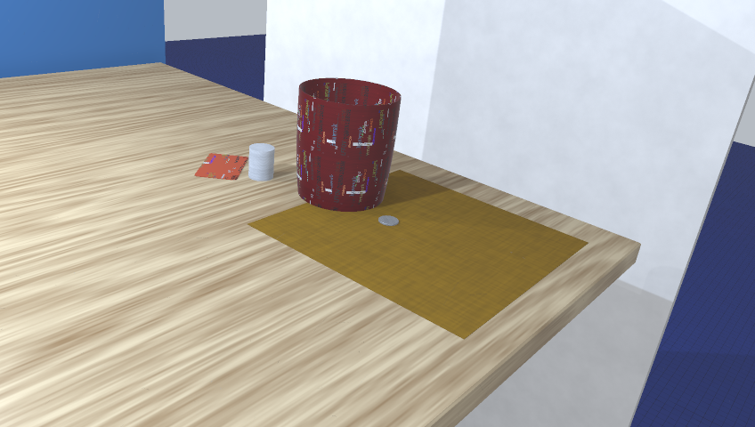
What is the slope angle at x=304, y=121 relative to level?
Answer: Approx. 89 degrees
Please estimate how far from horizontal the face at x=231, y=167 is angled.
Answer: Approx. 0 degrees
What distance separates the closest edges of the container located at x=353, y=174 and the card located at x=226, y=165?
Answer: Approx. 8.0 centimeters
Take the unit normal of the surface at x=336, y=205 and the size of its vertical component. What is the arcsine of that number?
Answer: Approx. 7 degrees
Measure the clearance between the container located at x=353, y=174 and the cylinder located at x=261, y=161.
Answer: Approx. 3.6 centimeters
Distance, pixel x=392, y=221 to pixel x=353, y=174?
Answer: Approx. 7.1 centimeters
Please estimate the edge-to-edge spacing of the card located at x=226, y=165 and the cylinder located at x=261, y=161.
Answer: Approx. 1.2 centimeters
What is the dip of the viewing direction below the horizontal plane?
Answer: Approx. 25 degrees
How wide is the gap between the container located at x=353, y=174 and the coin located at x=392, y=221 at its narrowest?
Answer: Approx. 2.4 centimeters
